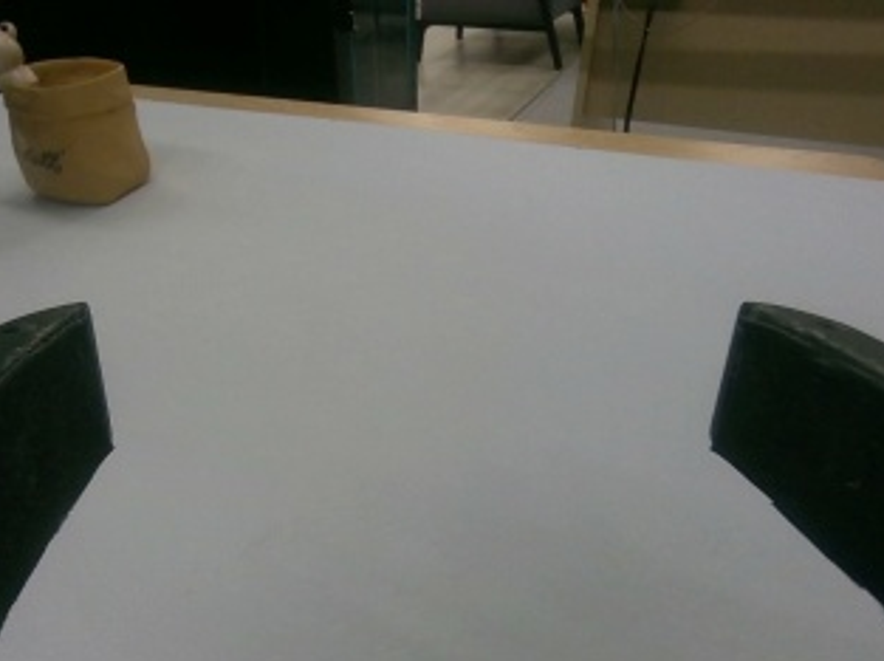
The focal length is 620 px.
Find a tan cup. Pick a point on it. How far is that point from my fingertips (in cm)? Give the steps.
Where the fingertips would meet: pixel (415, 374), depth ≈ 11.2 cm
Tan cup: pixel (74, 122), depth ≈ 37.2 cm
Ahead = object depth − fingertip depth = 37.2 − 11.2 = 26.0 cm
Right of the fingertips ≈ -18.7 cm
Down from the fingertips ≈ -13.8 cm
Distance = √(ahead² + right² + down²) = √(26.0² + (-18.7)² + (-13.8)²) = 34.9 cm
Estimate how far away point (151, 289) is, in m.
0.318
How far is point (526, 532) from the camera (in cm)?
18.8
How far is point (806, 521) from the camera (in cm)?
7.0
